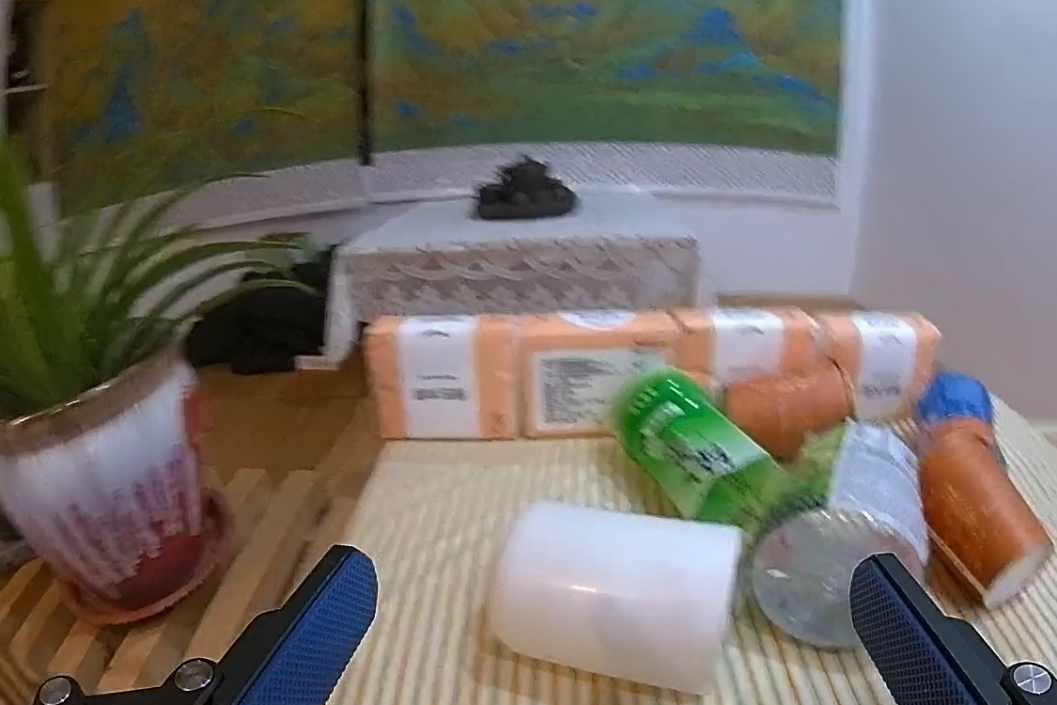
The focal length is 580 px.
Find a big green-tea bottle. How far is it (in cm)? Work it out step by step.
Pixel: (671, 429)
Endpoints: (660, 486), (726, 418)
Apparent size = sqrt((726 - 660)^2 + (486 - 418)^2) = 95 px
Actual size: about 5.6 cm
Depth = focal length * actual size / apparent size = 580 * 5.6 / 95 = 34.2 cm
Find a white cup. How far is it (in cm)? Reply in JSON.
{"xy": [619, 594], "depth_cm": 20.7}
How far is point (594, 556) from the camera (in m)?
0.22
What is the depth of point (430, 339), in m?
0.40
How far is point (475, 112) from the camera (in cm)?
156.6
